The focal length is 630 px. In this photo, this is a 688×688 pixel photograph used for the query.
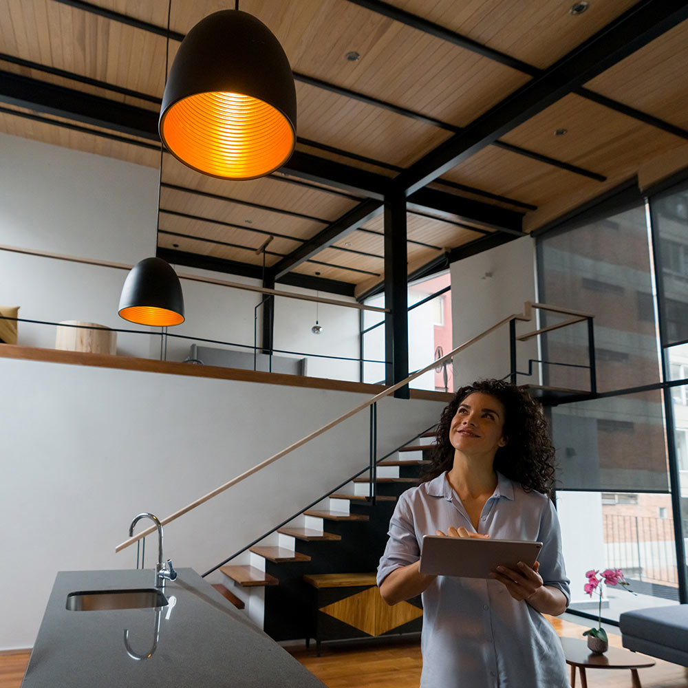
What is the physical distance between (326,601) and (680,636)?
7.90ft

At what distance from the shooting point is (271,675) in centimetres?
151

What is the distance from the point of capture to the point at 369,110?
530cm

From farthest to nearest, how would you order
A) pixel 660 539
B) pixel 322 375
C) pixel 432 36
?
1. pixel 322 375
2. pixel 660 539
3. pixel 432 36

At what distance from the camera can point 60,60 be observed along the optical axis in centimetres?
481

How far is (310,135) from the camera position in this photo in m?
5.78

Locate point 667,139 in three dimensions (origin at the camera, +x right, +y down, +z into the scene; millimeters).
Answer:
(2953, -1871, 5738)

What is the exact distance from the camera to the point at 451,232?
8109 mm

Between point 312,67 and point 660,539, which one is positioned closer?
point 312,67

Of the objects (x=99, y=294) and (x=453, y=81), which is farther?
(x=99, y=294)

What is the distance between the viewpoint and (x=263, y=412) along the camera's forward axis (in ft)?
19.1

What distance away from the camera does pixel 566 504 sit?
6598 mm

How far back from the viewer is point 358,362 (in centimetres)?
1068

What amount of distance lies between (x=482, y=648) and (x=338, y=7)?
3.94 m

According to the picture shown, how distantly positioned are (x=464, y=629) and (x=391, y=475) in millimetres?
4578

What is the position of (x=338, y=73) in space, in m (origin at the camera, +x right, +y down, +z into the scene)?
(-0.04, -2.08, 4.82)

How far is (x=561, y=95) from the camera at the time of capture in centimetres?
474

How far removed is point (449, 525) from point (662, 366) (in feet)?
15.7

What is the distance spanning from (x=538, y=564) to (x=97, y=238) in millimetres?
5696

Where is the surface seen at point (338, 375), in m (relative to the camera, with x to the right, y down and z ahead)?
(-0.09, 0.52, 10.35)

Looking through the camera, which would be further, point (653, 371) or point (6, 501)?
point (653, 371)

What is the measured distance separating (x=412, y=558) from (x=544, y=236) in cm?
619

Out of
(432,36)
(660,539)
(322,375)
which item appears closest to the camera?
(432,36)
